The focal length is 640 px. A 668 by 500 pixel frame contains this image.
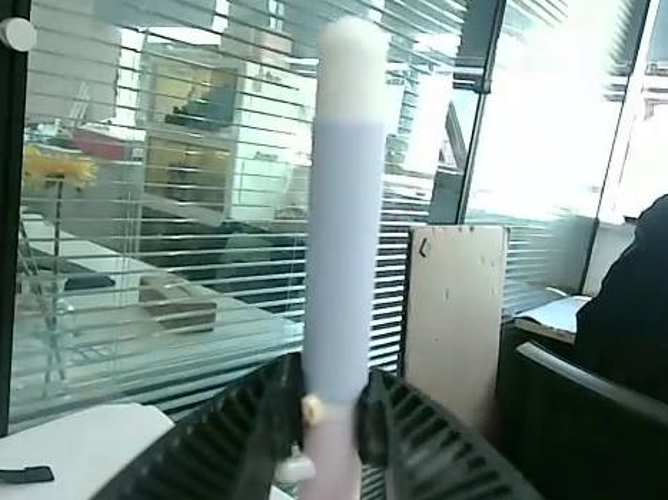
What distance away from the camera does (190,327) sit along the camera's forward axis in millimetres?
1006

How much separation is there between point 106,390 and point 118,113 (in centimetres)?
38.2

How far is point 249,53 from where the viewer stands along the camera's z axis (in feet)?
3.263

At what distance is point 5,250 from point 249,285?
42.8cm

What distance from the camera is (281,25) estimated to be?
40.58 inches

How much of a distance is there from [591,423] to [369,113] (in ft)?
2.194

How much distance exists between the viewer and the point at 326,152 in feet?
0.343

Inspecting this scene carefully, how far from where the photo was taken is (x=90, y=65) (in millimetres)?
807

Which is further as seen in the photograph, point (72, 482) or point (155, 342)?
point (155, 342)

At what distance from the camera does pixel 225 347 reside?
3.490 feet

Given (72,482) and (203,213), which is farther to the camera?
(203,213)

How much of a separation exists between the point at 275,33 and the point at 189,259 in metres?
0.377

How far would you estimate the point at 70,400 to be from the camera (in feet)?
2.867

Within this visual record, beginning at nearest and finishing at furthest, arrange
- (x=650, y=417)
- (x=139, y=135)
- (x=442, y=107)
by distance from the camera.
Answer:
(x=650, y=417)
(x=139, y=135)
(x=442, y=107)

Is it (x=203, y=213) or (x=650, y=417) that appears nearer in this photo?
(x=650, y=417)

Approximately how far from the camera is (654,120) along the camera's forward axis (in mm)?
2301

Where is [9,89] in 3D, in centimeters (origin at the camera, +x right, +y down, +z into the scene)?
(-33.8, -16.7, 69.1)

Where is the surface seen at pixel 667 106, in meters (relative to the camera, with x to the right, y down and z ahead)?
(1.172, -0.505, 2.266)

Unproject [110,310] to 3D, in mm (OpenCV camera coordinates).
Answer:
(-307, 84, 896)

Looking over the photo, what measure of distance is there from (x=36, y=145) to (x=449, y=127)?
951 millimetres

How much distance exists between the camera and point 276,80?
1044 millimetres

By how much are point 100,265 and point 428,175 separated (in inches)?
32.31

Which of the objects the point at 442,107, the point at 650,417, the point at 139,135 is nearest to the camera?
the point at 650,417
